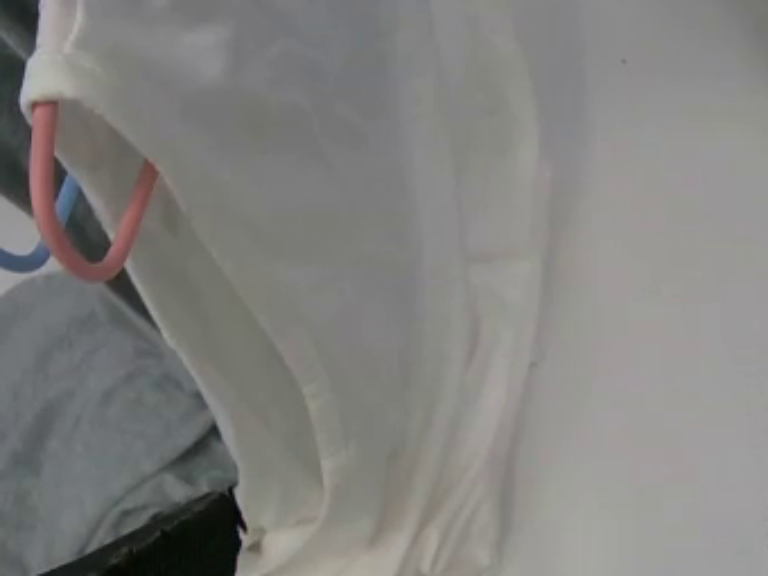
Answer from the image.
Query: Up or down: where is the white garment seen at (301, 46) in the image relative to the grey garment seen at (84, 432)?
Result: up
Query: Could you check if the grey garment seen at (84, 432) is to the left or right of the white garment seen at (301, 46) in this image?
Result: left
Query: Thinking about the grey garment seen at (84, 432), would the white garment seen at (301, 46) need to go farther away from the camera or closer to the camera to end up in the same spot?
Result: farther
